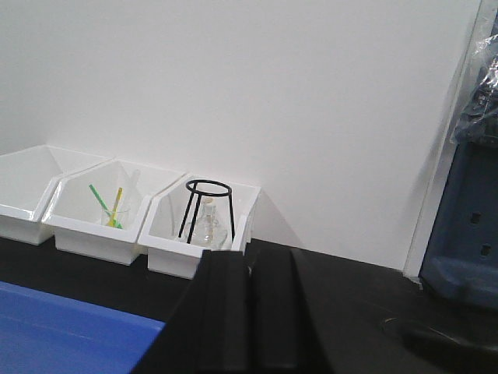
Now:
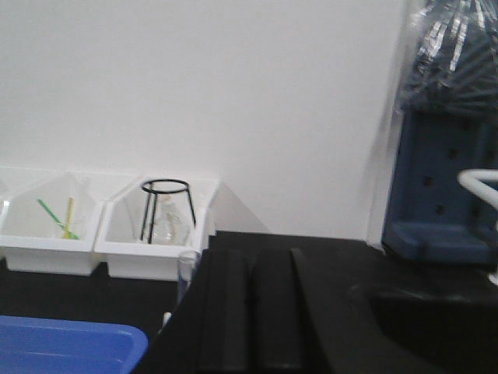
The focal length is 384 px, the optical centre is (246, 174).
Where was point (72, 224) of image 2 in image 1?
[118, 213]
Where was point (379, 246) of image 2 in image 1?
[416, 280]
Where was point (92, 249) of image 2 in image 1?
[136, 241]
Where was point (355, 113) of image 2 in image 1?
[409, 139]
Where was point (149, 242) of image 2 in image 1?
[188, 242]
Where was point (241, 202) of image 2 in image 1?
[279, 213]
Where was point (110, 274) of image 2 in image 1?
[149, 268]
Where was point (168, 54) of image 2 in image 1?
[228, 61]
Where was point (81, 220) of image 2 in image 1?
[125, 209]
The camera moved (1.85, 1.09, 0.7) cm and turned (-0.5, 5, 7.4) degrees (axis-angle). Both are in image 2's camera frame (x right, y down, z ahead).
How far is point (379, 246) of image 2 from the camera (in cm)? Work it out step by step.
Same point in image 1: (416, 280)
Lens distortion: small
With the camera's turn undone = (416, 280) rotated by (0.5, -5, -7.4) degrees = (388, 253)
Parallax in x = 388 - 379 = 9 px, too small to triangulate
Depth by eye ~ 76.3 cm
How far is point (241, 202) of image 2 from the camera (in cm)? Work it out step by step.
Same point in image 1: (279, 213)
Lens distortion: small
With the camera's turn undone = (279, 213) rotated by (0.5, -5, -7.4) degrees = (250, 207)
Parallax in x = 250 - 241 = 9 px, too small to triangulate
Depth by eye ~ 78.6 cm
